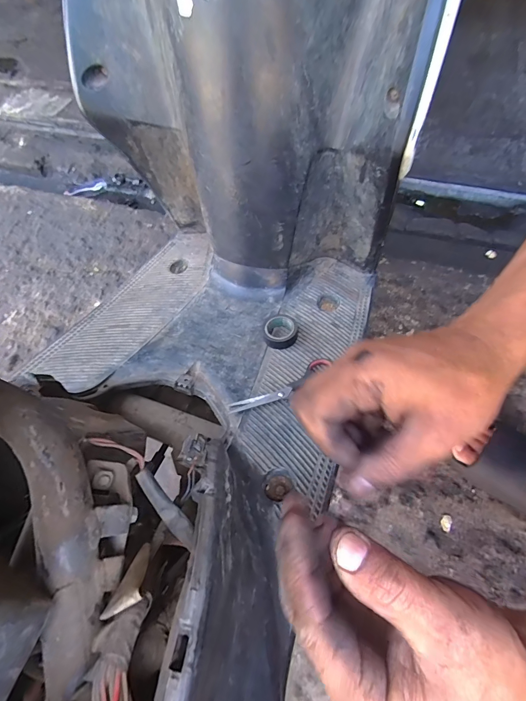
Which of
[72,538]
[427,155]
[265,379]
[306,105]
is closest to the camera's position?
[72,538]

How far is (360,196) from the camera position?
1.307ft

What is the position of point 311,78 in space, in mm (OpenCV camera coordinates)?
(48, -269, 327)

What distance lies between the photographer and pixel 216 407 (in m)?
0.42

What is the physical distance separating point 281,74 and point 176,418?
386 mm

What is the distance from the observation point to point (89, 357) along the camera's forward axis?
1.563 ft

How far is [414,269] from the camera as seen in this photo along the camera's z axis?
77.3 centimetres

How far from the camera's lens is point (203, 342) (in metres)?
0.48

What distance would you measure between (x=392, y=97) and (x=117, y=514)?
1.266 feet

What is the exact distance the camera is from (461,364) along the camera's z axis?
0.614 feet

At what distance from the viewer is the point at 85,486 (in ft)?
0.62

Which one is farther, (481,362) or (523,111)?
(523,111)

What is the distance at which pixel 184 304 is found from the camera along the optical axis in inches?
20.91

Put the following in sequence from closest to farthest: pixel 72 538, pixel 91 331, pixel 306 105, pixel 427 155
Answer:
pixel 72 538
pixel 306 105
pixel 91 331
pixel 427 155

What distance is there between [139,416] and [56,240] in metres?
0.77

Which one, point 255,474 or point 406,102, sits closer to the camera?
point 406,102

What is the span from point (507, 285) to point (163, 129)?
44.9cm

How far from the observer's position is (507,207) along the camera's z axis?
0.84 meters

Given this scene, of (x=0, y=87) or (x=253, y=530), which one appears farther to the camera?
(x=0, y=87)

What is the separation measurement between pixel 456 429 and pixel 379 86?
0.31m

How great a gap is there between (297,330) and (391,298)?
388 millimetres

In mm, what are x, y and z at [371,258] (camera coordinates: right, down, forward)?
(155, -133, 479)

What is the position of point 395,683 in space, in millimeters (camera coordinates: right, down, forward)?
(57, 141, 154)
